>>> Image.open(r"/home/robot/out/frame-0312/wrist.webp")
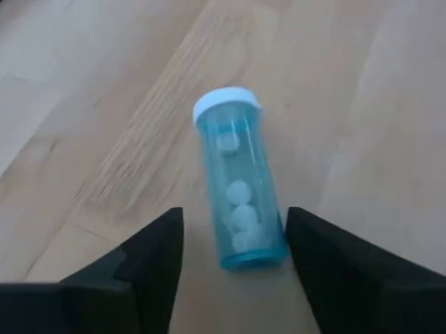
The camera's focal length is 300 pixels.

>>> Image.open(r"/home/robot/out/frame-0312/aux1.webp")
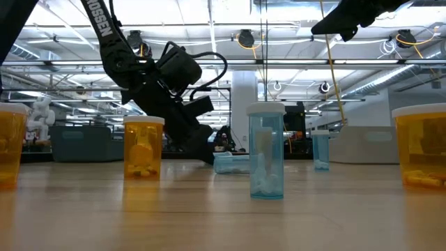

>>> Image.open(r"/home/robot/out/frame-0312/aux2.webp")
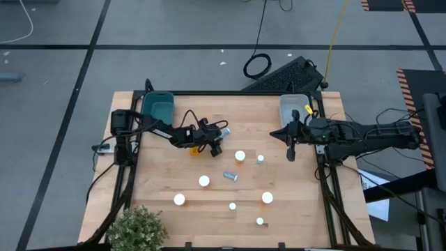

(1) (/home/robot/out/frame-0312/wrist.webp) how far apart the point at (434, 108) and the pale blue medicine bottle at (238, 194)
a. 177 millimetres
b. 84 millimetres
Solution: b. 84 millimetres
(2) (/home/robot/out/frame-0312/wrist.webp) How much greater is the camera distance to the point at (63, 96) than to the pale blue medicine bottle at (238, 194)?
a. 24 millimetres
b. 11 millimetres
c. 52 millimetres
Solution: c. 52 millimetres
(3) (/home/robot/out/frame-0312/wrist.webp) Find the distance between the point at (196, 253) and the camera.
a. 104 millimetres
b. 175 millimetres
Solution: a. 104 millimetres
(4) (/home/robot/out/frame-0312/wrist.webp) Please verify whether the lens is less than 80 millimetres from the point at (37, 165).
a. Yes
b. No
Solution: b. No
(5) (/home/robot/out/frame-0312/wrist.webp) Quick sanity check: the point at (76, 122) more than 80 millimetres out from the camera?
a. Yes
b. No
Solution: a. Yes
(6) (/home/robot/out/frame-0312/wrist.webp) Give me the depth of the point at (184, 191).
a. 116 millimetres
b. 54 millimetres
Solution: a. 116 millimetres
